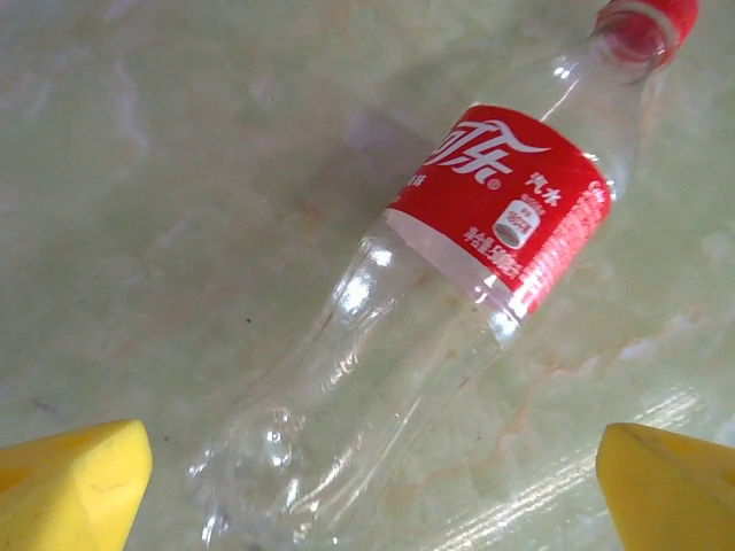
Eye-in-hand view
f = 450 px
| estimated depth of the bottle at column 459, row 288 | 13.8 cm. |
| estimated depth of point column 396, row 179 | 19.2 cm. |
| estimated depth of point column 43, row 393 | 18.1 cm. |
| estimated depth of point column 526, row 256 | 13.3 cm. |
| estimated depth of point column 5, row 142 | 18.6 cm. |
